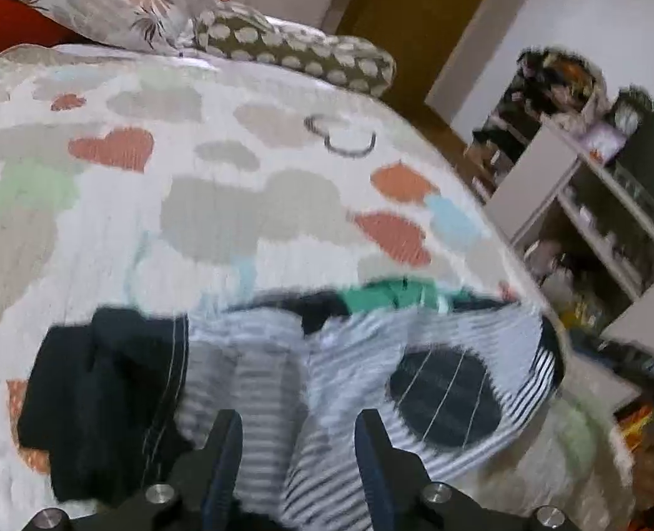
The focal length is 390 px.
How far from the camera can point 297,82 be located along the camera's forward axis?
670 mm

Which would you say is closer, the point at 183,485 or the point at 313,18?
the point at 183,485

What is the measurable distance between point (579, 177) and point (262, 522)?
1.781 meters

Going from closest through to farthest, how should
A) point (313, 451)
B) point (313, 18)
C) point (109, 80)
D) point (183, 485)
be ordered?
1. point (183, 485)
2. point (313, 451)
3. point (109, 80)
4. point (313, 18)

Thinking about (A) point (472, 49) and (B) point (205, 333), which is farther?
(A) point (472, 49)

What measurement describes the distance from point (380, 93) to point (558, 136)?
1.137 meters

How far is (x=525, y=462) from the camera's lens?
0.260m

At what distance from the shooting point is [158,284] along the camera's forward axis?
24.2 cm

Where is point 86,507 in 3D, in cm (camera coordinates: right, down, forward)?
(-11.5, 11.2, 12.9)

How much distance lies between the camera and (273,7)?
5.821 feet

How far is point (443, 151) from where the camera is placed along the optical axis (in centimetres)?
255.8

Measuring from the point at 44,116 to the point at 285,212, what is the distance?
30.9 cm

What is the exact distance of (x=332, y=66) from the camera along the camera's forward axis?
713 mm

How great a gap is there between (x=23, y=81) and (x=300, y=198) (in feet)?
1.421

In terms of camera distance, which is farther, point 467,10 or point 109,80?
point 467,10

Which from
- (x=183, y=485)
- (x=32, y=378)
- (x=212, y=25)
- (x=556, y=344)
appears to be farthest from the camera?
(x=212, y=25)

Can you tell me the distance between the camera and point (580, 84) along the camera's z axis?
153.7cm

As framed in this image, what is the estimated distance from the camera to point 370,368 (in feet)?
0.803

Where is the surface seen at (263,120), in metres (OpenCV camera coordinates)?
(-0.081, -0.197, 0.484)

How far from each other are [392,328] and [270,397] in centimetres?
11.4

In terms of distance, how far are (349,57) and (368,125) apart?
0.219m

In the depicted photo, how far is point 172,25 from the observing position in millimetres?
602

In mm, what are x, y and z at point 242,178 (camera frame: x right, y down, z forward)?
(-83, -88, 370)
